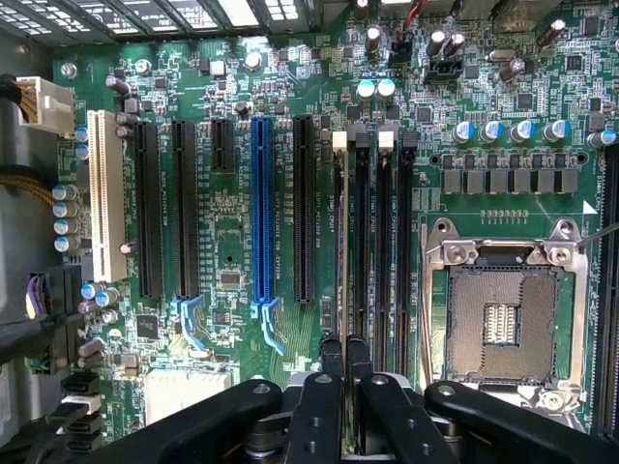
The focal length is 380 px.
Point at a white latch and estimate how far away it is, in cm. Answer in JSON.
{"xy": [340, 141], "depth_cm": 17.0}
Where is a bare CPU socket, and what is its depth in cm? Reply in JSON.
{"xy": [497, 313], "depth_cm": 18.3}
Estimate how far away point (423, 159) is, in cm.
18.3
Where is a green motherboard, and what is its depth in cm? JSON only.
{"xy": [231, 251], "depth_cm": 19.8}
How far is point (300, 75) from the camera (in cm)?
18.7
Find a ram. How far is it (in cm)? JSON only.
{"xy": [344, 242], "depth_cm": 18.5}
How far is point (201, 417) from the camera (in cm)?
8.7
